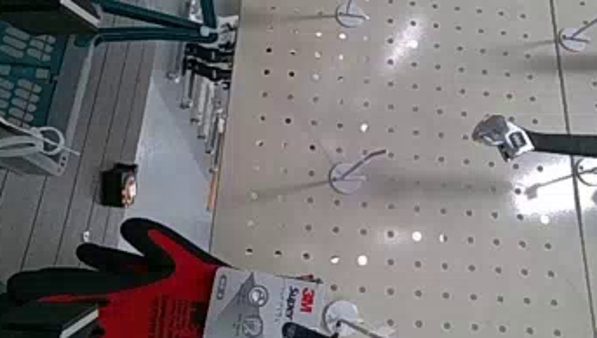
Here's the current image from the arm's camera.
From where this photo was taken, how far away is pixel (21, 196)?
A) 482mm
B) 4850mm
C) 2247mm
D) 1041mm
A) 482mm
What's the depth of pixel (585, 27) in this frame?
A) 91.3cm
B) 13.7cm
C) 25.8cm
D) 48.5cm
D) 48.5cm
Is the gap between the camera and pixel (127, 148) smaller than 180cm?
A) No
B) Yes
B) Yes
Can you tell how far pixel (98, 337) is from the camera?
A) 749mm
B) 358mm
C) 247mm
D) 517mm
C) 247mm
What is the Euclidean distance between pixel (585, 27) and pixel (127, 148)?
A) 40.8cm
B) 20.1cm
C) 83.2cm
C) 83.2cm
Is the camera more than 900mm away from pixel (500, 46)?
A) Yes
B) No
B) No
